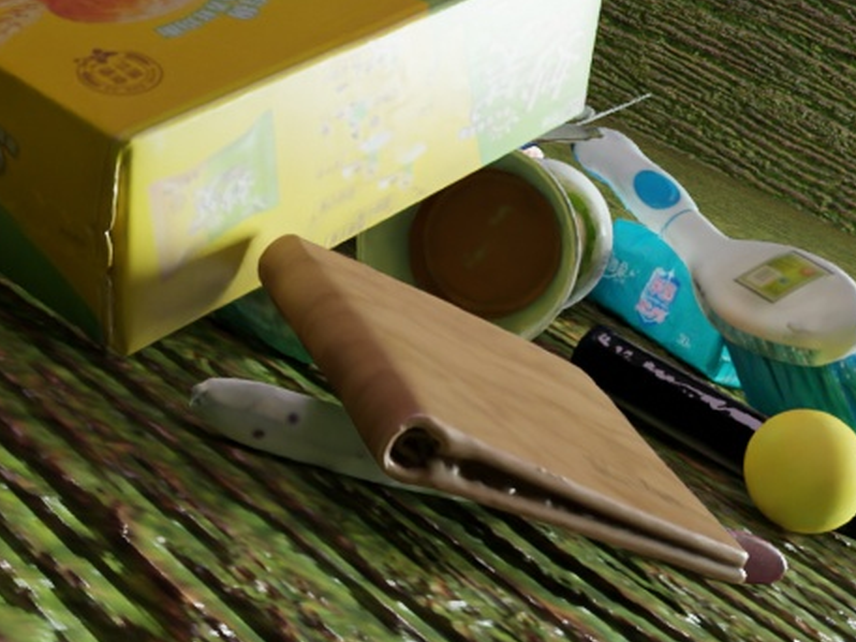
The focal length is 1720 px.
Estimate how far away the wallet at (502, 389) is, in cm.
44.5
